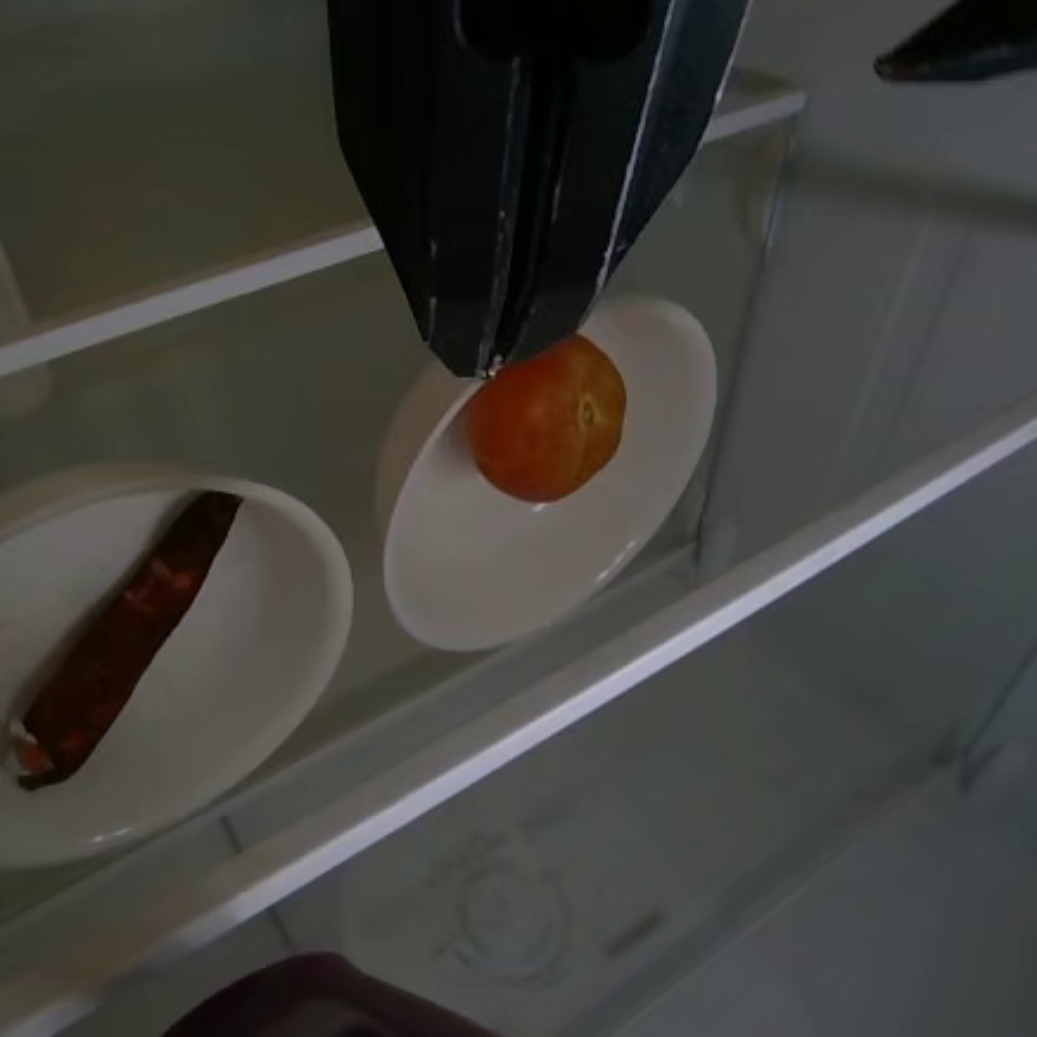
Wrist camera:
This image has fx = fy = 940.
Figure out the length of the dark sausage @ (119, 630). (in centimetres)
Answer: 12.1 cm
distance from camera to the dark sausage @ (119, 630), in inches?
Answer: 12.1 in
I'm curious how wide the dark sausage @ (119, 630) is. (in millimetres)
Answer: 22 mm
